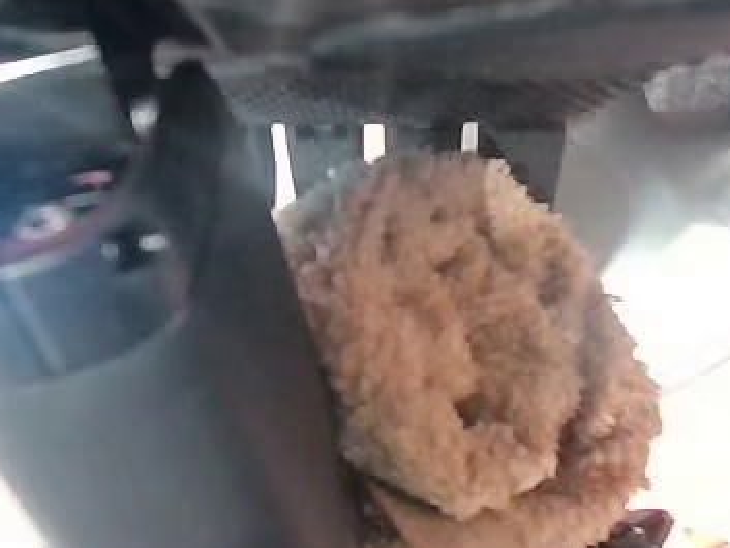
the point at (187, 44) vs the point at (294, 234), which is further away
point at (294, 234)
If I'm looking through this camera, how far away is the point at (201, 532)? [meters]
0.070
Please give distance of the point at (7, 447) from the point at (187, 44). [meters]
0.043
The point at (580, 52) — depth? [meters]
0.062
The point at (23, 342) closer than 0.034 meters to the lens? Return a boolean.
False
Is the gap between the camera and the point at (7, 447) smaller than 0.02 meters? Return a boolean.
False
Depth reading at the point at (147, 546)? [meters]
0.068
